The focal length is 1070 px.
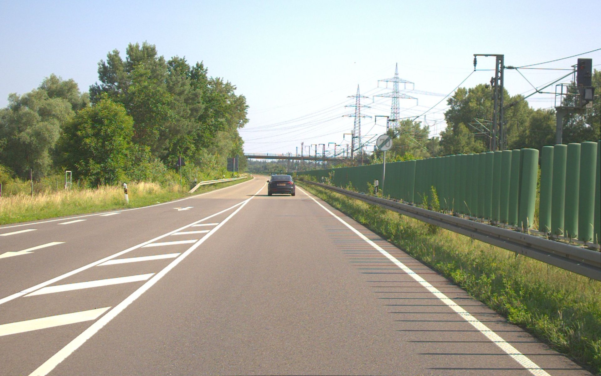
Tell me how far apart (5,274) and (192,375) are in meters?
8.46

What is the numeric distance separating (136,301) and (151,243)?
9.82 metres

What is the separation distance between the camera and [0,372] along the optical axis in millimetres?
8096

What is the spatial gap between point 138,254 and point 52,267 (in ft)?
9.46

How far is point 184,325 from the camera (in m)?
10.5

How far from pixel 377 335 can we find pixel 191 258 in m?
8.89

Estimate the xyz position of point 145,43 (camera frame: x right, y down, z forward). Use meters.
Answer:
(-11.27, -10.30, 79.17)

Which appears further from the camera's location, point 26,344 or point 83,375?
point 26,344

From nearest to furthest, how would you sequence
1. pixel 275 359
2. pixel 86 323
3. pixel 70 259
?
pixel 275 359 < pixel 86 323 < pixel 70 259

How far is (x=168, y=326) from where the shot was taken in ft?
34.5

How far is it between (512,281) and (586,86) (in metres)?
37.0

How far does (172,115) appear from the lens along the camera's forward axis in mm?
74081

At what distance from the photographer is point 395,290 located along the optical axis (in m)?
13.8

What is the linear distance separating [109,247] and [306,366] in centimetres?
1295

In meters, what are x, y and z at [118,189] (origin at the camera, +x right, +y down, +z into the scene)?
(-8.97, 0.25, 53.34)

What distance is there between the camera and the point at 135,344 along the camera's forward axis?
9.35 m

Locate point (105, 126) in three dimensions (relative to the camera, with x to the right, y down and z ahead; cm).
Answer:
(-1061, -312, 5884)

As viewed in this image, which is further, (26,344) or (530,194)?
(530,194)

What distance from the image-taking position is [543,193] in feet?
53.0

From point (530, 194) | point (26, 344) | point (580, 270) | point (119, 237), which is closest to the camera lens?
point (26, 344)

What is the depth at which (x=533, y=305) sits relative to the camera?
11.4 m

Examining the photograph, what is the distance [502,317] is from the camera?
1135 cm
